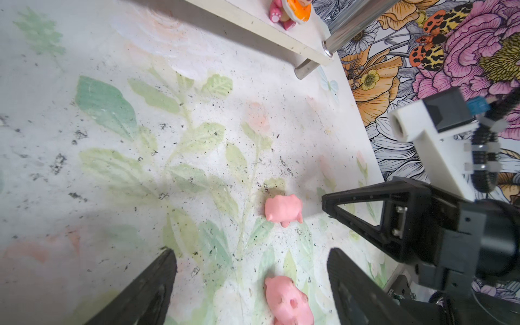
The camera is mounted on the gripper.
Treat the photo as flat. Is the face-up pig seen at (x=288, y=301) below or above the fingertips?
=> below
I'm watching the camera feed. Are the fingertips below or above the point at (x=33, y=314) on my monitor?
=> above
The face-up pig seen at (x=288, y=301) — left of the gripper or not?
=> no
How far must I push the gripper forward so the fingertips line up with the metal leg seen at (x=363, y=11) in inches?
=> 10.6 inches
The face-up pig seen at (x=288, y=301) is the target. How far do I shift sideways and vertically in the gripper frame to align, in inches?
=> right: 1.2 inches, down: 3.6 inches
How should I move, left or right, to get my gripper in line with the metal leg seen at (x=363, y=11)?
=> right
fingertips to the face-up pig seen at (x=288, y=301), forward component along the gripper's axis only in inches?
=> 1.1 inches
